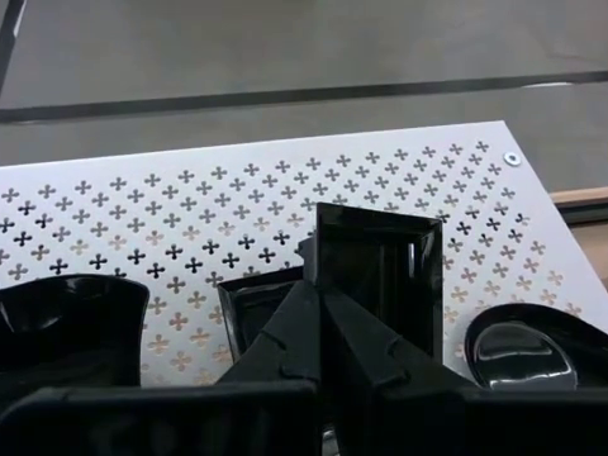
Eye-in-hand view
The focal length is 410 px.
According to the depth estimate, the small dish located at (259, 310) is 152 millimetres from the camera.
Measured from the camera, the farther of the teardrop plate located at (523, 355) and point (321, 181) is point (321, 181).
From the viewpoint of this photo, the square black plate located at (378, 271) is 125 millimetres away.
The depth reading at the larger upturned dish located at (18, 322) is 130 millimetres.
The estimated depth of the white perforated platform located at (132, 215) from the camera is 183 millimetres.
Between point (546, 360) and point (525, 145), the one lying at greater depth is point (525, 145).
